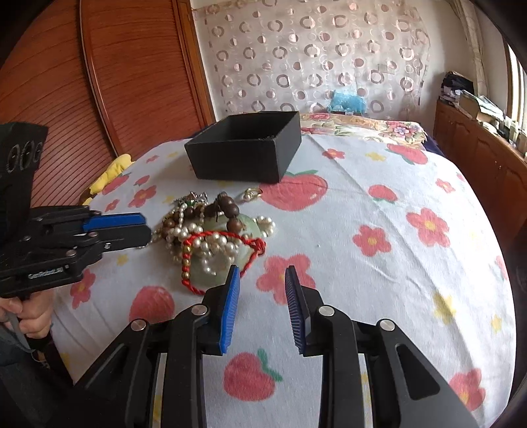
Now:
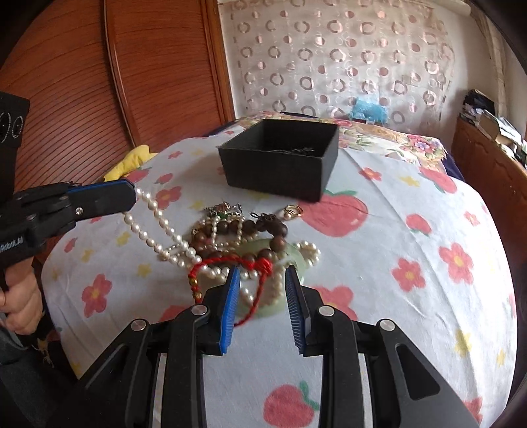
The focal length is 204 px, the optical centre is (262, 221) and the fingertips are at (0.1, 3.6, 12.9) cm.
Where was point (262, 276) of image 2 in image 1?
[222, 253]
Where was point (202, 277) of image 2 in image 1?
[172, 259]
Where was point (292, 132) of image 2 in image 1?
[255, 123]
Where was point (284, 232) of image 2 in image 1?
[235, 211]
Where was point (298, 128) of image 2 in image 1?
[261, 118]
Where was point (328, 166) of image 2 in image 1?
[285, 148]
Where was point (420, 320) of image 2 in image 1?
[388, 285]
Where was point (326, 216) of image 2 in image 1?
[285, 194]
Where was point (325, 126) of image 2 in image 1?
[284, 114]
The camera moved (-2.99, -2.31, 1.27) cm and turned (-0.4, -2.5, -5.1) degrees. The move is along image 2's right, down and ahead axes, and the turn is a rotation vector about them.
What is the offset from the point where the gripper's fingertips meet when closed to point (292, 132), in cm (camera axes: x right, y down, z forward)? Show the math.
Same point in image 1: (255, 123)
Lens distortion: too large to triangulate
Depth by eye ≈ 29.7 cm
Right of the camera ≈ 4.7 cm
Down from the camera ≈ -14.2 cm
Offset = (right, down, depth) − fingertips = (4.7, -14.2, 29.7) − (0.1, 3.6, 12.9) = (4.6, -17.8, 16.8) cm
Between the fingers? no
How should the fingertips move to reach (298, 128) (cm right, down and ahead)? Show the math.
Same point in image 1: (261, 118)
Lens distortion: too large to triangulate
Depth by eye ≈ 28.9 cm
Right of the camera ≈ 5.6 cm
Down from the camera ≈ -14.6 cm
Offset = (right, down, depth) − fingertips = (5.6, -14.6, 28.9) − (0.1, 3.6, 12.9) = (5.5, -18.2, 16.0) cm
Between the fingers? no
